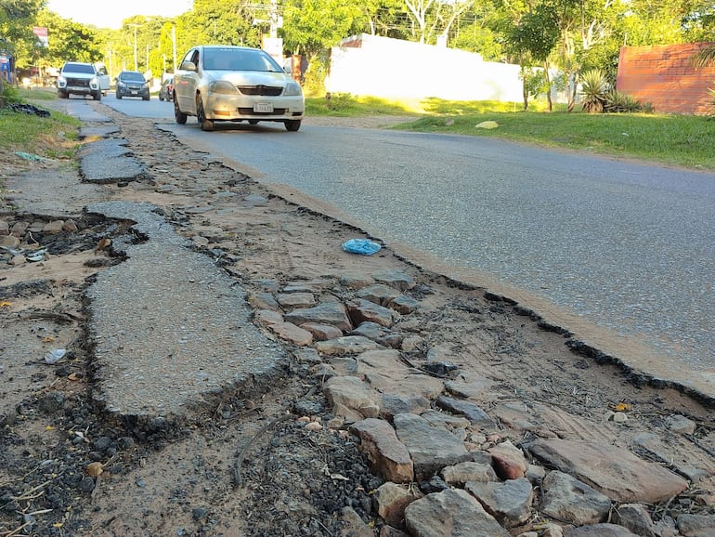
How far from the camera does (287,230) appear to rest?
4.04 metres

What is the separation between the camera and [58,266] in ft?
10.7

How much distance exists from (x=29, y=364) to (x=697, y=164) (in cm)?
933

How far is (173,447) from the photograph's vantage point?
1.64m

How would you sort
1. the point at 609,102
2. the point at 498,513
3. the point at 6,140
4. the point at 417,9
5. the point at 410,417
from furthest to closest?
the point at 417,9
the point at 609,102
the point at 6,140
the point at 410,417
the point at 498,513

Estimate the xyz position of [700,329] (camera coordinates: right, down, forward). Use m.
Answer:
(1.34, 0.24, 2.58)

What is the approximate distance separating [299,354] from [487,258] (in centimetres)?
164

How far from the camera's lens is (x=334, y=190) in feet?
18.3

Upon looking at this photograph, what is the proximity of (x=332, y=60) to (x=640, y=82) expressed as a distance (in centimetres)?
1690

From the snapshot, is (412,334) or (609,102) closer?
(412,334)

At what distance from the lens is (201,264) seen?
316cm

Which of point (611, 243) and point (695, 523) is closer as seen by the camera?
point (695, 523)

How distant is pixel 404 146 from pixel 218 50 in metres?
4.37

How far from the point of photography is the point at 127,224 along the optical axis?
4.05 metres

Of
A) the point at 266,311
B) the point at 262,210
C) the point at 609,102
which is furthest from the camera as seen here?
the point at 609,102

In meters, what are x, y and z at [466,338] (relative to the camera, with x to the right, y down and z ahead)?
(0.41, 0.26, 2.48)

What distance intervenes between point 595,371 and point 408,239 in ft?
6.17

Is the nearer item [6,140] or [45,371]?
[45,371]

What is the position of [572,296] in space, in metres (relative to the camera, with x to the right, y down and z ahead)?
(0.95, 0.13, 2.94)

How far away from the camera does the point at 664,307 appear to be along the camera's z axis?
283 centimetres

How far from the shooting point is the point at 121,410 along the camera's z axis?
174cm

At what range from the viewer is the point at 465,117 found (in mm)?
18078

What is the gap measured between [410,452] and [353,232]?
2.52 m
